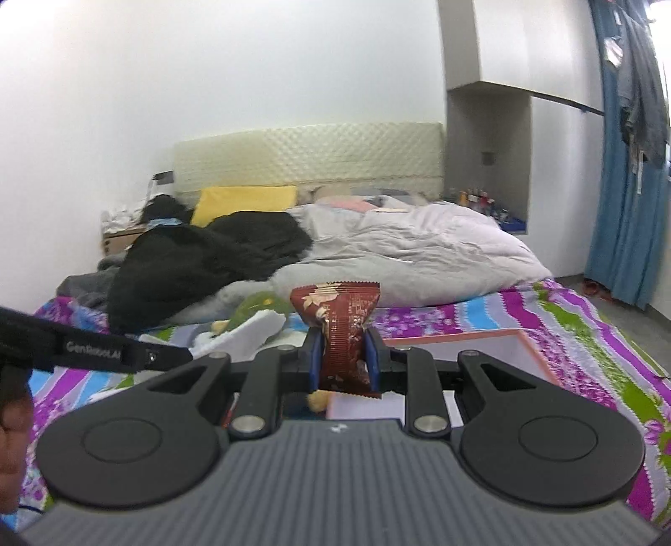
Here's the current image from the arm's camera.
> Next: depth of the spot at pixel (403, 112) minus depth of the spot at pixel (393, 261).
~105 cm
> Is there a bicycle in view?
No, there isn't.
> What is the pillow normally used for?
Resting the head
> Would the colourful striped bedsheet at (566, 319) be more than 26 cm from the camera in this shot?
yep
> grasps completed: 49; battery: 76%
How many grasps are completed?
49 grasps have been completed.
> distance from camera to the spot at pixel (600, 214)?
~165 cm
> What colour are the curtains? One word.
Blue
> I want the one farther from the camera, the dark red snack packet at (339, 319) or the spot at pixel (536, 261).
the spot at pixel (536, 261)
